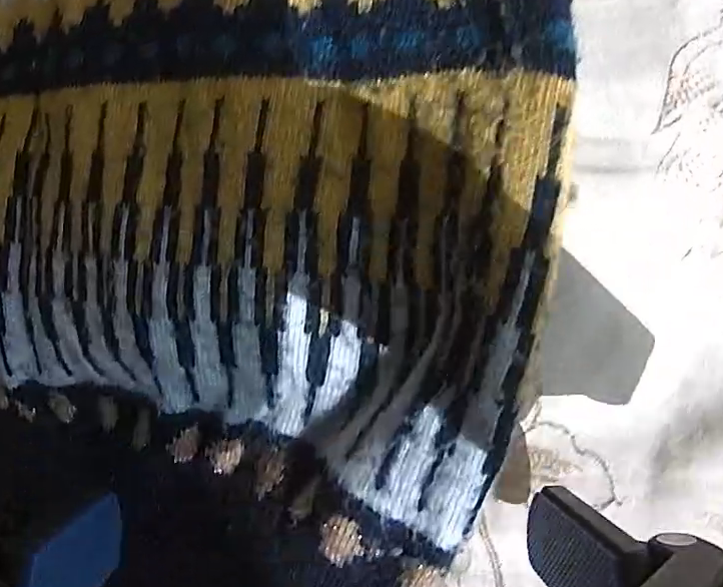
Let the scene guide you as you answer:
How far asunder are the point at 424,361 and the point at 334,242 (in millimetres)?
31

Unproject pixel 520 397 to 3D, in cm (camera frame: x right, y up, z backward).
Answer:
(2.9, -1.9, -13.5)

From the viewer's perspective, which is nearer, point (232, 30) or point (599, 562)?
point (599, 562)

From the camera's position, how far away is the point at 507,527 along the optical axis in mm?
147

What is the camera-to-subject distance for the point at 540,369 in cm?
13.6

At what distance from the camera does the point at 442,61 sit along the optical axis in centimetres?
14.2

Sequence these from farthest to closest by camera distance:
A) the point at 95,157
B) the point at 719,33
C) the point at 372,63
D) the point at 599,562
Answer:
the point at 95,157, the point at 372,63, the point at 719,33, the point at 599,562

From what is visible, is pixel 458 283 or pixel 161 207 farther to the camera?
pixel 161 207

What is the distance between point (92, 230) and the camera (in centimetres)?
17.9

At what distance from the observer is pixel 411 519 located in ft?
0.49

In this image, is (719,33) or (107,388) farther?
(107,388)

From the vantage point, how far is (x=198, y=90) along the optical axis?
0.17 metres

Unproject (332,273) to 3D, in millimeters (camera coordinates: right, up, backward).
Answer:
(-6, 4, -154)

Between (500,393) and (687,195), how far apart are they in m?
0.05

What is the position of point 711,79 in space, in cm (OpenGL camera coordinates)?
(6.5, 4.0, -12.4)

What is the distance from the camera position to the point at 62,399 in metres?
0.21

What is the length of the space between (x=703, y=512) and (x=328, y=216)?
97 millimetres

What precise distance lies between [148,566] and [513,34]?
16.2 centimetres

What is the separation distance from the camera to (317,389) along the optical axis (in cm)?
16.0

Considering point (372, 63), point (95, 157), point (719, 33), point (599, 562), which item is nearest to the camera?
point (599, 562)

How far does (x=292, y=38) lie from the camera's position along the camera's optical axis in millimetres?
157

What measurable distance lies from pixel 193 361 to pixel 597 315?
9.5 cm

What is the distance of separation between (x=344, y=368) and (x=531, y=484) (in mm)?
45
